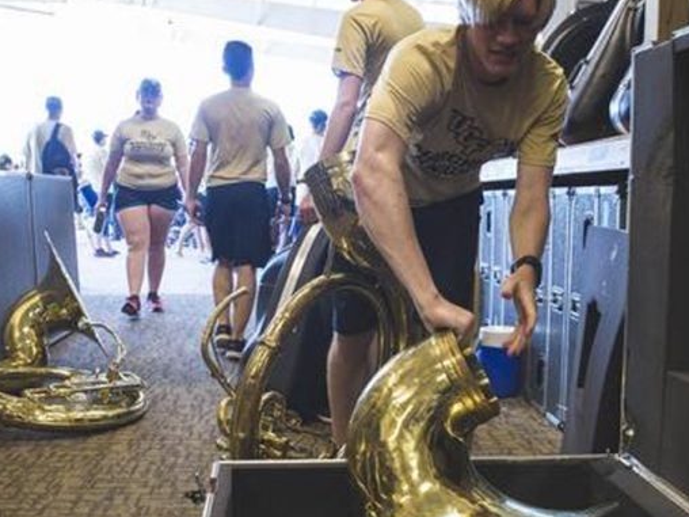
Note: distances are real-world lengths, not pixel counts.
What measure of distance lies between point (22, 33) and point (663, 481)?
10505 mm

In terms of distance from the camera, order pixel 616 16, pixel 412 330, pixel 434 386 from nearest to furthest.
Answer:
1. pixel 434 386
2. pixel 412 330
3. pixel 616 16

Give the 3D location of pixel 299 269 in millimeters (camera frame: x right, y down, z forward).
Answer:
(-134, 32, 2137)

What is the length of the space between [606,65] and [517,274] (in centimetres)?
112

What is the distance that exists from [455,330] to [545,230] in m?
0.35

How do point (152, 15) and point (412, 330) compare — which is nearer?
point (412, 330)

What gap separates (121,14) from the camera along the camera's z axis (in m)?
9.38

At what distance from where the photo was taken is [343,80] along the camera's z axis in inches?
71.3

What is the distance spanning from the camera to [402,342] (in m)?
1.21

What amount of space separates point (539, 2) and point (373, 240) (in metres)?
0.39

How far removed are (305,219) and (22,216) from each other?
5.05ft

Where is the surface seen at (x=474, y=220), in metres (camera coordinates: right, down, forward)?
(0.27, -0.08, 1.51)

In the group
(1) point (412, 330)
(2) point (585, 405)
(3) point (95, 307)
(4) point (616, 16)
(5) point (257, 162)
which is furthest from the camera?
(3) point (95, 307)

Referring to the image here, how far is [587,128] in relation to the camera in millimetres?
2054

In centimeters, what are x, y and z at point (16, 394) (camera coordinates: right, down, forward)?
(-102, 42, 226)

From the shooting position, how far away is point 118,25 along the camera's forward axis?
986 cm

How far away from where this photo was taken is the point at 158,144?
3.66 metres

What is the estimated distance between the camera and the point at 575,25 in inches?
101

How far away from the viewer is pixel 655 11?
111 cm

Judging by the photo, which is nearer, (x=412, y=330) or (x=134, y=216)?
(x=412, y=330)

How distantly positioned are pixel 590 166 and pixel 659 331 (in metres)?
0.93

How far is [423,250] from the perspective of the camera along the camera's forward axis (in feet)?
4.80

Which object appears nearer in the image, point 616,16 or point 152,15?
point 616,16
